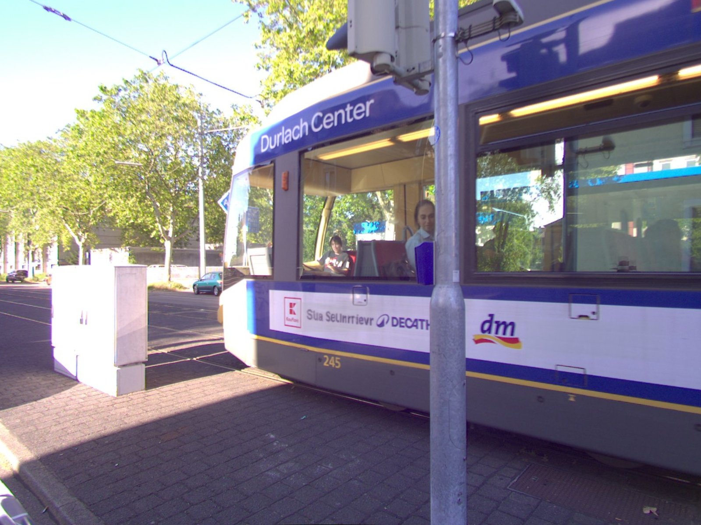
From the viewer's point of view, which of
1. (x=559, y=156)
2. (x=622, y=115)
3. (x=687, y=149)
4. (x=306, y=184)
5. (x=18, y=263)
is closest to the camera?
(x=687, y=149)

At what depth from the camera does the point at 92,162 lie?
89.2 feet

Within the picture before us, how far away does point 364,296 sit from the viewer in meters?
3.70

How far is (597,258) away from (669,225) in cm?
38

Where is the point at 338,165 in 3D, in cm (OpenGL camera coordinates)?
(-19, 146, -672)

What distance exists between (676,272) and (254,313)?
3.66 meters

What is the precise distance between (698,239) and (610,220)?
408 mm

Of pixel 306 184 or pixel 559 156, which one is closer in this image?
pixel 559 156

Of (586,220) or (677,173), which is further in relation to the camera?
(586,220)

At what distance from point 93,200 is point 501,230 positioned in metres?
38.3

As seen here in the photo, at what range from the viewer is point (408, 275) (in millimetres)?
3436

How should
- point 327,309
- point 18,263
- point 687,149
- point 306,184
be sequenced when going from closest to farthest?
point 687,149
point 327,309
point 306,184
point 18,263

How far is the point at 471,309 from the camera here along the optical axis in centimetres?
313

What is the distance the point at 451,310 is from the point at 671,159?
1.53m

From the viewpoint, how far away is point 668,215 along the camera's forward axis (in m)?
2.44

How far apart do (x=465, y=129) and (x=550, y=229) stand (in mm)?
1158

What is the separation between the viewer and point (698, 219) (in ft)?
7.81

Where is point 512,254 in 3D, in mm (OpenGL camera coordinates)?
(1983, 97, -5463)

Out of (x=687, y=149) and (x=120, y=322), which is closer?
(x=687, y=149)

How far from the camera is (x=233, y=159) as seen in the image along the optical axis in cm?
516

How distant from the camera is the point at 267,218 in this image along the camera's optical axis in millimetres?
4568

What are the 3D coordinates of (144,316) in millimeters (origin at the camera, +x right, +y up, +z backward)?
(-2297, -589, -4776)

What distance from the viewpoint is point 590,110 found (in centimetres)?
273
